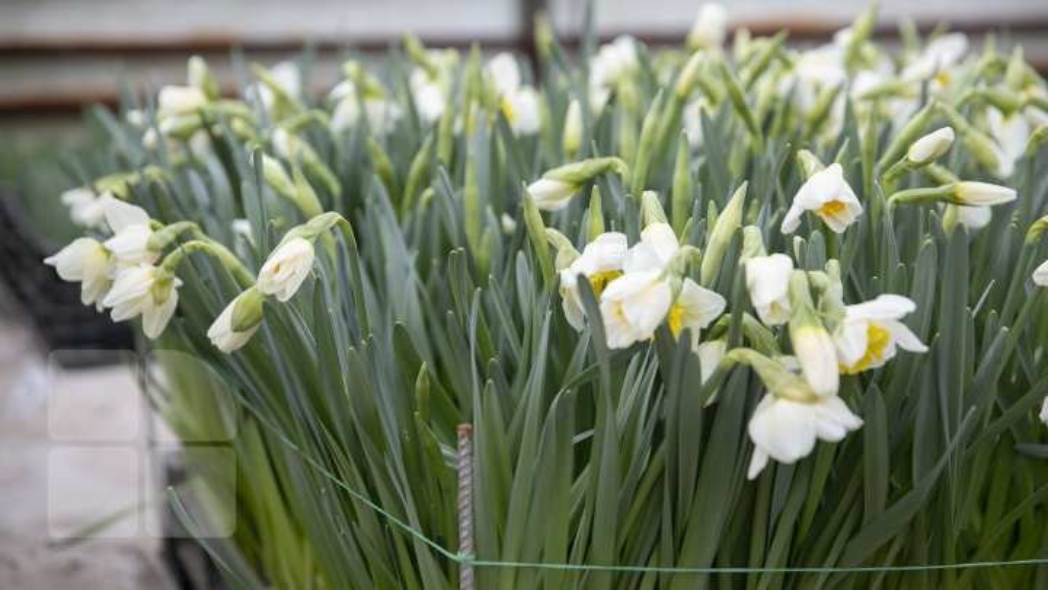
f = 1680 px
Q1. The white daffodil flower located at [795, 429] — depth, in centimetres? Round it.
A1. 83cm

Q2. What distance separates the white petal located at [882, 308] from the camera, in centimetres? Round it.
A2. 86cm

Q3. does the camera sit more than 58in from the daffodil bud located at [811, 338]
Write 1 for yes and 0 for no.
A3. 0

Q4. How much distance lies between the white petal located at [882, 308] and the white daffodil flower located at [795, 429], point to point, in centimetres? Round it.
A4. 8cm

